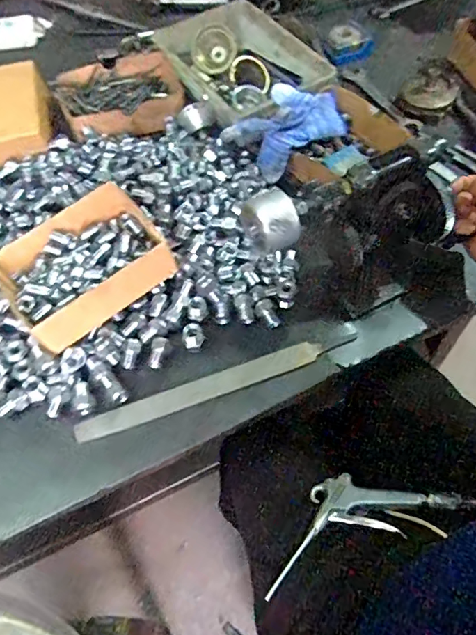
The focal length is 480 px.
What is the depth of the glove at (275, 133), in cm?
62.0
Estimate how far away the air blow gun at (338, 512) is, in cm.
55.2
